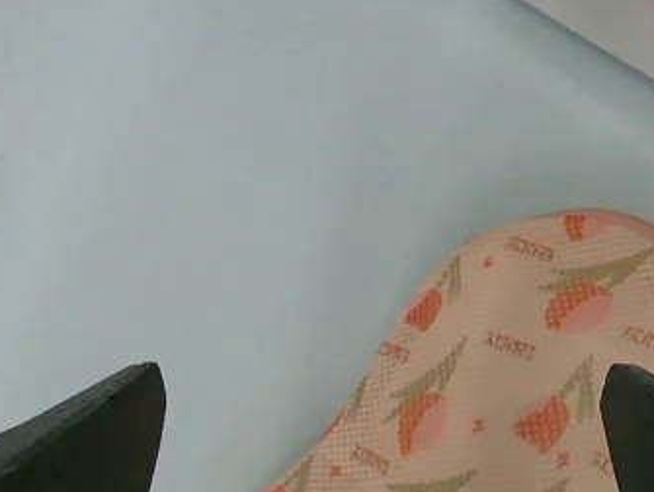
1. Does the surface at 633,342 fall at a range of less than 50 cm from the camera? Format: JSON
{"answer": true}
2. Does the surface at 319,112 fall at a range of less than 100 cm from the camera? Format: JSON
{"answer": true}
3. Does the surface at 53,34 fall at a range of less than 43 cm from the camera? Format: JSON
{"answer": false}
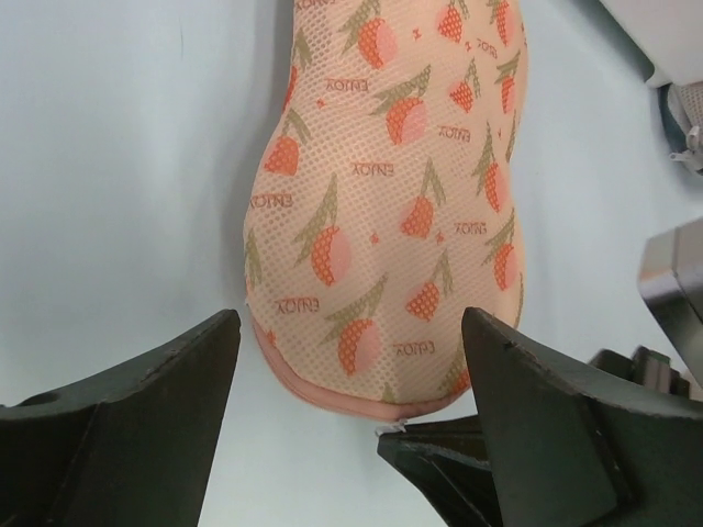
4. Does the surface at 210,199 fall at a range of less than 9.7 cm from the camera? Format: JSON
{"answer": false}
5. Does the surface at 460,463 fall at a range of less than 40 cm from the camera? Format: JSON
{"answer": true}
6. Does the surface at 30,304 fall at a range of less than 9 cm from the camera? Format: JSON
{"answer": false}
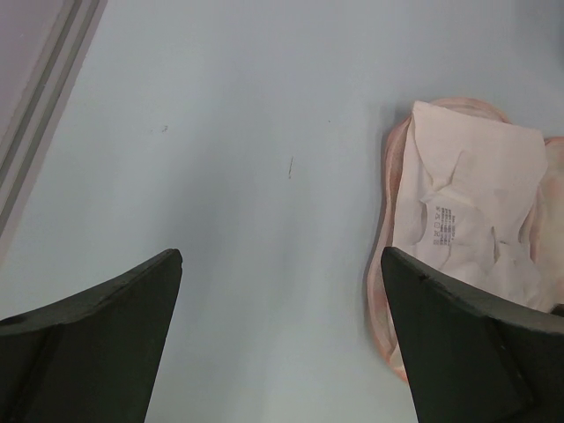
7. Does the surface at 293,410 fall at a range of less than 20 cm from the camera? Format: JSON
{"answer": false}
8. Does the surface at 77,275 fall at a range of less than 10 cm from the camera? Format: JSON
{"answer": false}
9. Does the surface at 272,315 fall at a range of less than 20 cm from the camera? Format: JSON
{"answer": false}
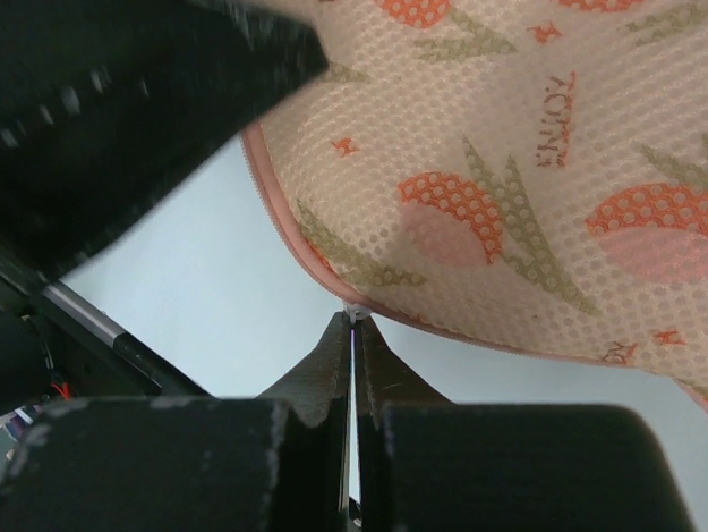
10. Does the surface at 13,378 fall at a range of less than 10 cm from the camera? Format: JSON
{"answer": false}
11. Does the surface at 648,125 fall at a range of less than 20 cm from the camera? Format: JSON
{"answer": true}
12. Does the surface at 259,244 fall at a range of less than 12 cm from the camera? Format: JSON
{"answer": false}
